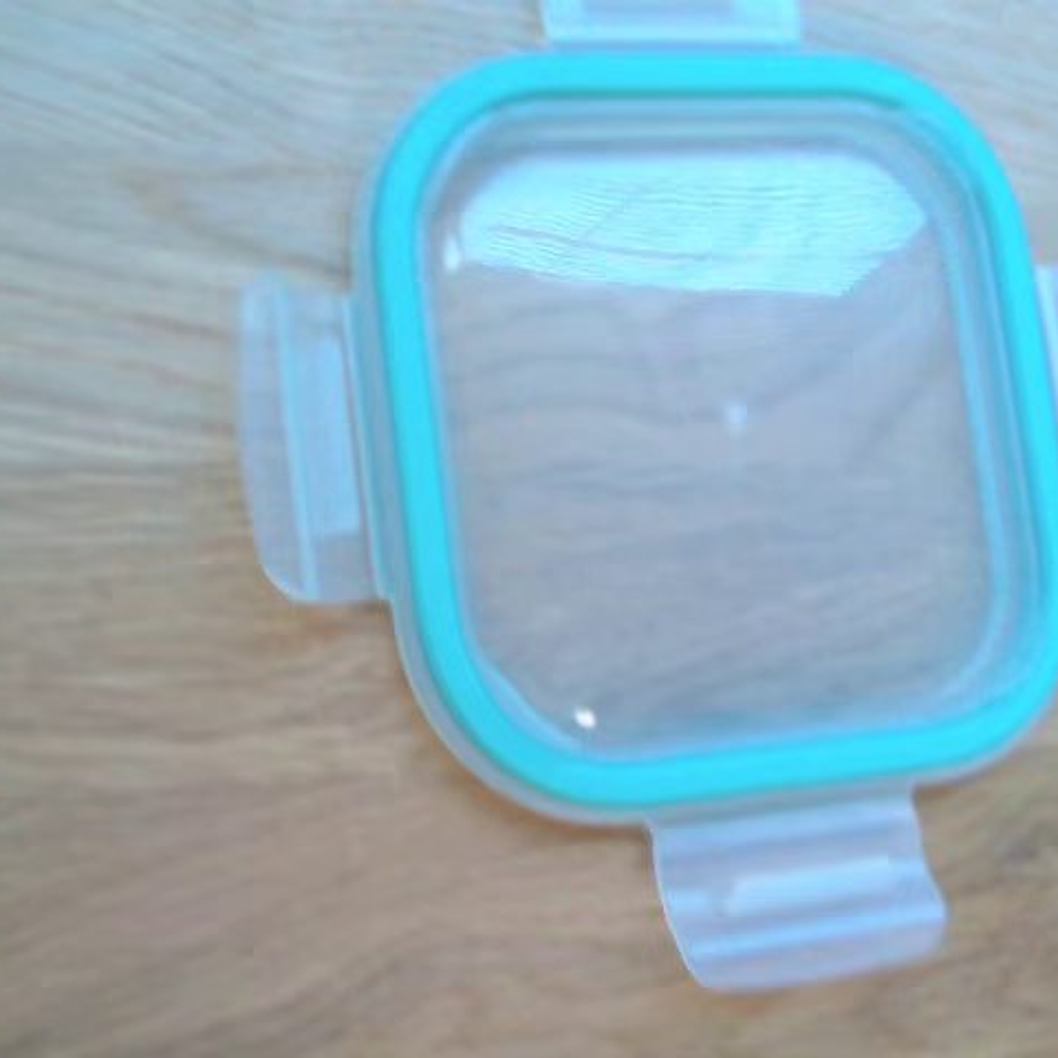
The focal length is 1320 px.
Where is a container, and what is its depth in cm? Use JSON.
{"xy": [686, 424], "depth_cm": 24.0}
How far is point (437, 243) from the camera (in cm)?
23.2
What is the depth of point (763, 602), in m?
0.239
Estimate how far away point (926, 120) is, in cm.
25.7
